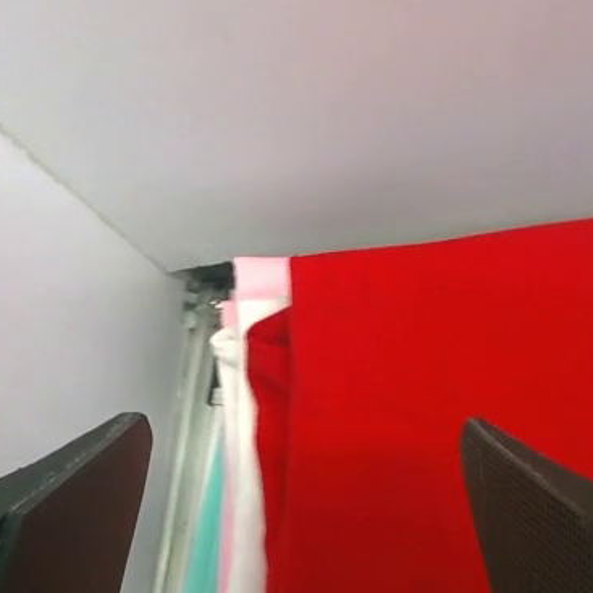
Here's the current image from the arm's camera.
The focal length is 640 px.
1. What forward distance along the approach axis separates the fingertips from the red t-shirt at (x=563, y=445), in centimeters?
2.5 cm
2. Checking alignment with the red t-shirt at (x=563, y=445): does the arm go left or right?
right
